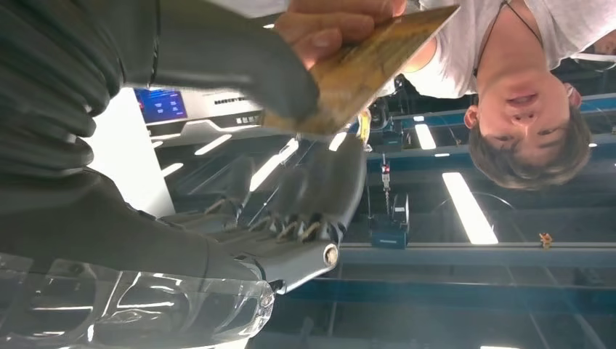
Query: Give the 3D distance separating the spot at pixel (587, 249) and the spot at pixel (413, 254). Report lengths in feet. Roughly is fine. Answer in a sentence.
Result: A straight line from the spot at pixel (587, 249) to the spot at pixel (413, 254) would be 4 feet long.
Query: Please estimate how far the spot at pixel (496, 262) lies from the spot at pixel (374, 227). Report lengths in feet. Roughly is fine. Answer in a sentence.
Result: Going straight from the spot at pixel (496, 262) to the spot at pixel (374, 227) covers 3 feet.
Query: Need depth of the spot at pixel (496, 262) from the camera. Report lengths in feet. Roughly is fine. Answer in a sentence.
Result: The range from the camera to the spot at pixel (496, 262) is 7 feet.
